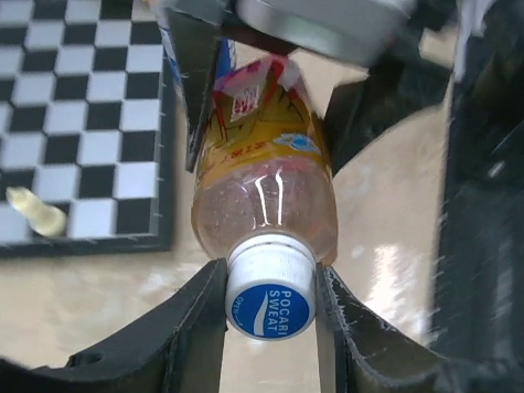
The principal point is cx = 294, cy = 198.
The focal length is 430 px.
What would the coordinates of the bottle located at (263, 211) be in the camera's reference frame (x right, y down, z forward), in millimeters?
(-12, 5, 162)
